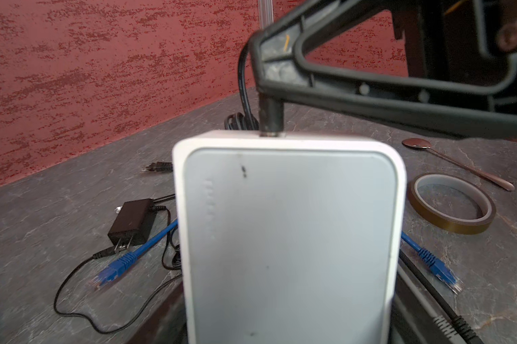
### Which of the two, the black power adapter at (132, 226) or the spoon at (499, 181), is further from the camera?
The spoon

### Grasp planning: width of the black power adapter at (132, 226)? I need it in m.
Approximately 0.043 m

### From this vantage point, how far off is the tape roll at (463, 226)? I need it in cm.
Approximately 26.1 cm

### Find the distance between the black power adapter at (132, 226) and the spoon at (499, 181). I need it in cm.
Approximately 49.2 cm

